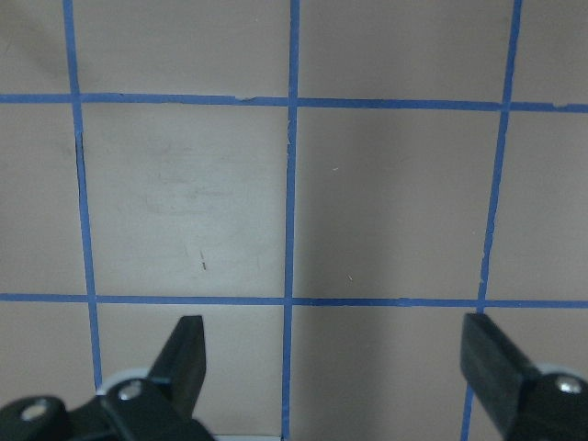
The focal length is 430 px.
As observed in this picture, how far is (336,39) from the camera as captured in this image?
46.4 cm

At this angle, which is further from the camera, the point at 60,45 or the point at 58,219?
the point at 58,219

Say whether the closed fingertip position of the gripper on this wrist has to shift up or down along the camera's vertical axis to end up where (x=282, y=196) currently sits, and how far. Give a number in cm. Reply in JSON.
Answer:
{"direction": "up", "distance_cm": 6.5}

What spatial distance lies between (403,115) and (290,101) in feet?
0.418

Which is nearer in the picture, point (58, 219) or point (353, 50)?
point (353, 50)

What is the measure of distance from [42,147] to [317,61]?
12.69 inches

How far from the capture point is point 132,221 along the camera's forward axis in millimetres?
503

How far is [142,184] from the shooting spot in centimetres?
49.3

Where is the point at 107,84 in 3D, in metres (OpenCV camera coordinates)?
(-0.213, -0.148, 0.469)

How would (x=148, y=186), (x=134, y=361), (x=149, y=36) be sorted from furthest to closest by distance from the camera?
(x=134, y=361), (x=148, y=186), (x=149, y=36)

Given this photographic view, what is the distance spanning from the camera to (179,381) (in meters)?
0.116

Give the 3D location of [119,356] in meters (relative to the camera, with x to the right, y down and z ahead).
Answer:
(-0.229, 0.174, 0.540)

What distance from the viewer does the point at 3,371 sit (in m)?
0.541

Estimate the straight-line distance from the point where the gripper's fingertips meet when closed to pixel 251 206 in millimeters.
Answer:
354

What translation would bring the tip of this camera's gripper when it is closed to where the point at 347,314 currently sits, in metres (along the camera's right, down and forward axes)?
(0.046, 0.080, 0.373)

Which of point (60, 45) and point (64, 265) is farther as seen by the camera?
point (64, 265)

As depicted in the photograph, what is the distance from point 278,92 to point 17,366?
47.1 centimetres

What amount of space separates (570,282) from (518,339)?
0.310 feet

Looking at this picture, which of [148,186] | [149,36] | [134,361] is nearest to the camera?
[149,36]

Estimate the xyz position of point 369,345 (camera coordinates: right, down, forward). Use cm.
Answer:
(8.6, 16.0, 54.2)

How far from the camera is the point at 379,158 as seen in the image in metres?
0.492

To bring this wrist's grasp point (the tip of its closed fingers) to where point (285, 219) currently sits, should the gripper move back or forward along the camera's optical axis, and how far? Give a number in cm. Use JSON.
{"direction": "forward", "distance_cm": 34.6}

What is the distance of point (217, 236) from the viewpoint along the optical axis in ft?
1.668

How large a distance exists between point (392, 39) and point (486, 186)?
0.653 feet

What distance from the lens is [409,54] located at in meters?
0.468

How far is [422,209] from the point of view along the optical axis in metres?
0.506

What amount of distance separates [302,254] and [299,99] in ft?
0.586
